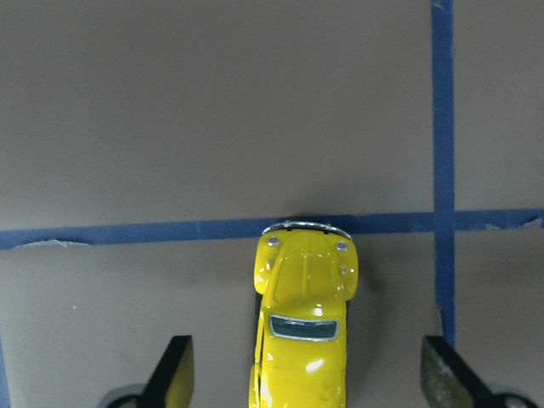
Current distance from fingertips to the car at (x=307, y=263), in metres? 0.033
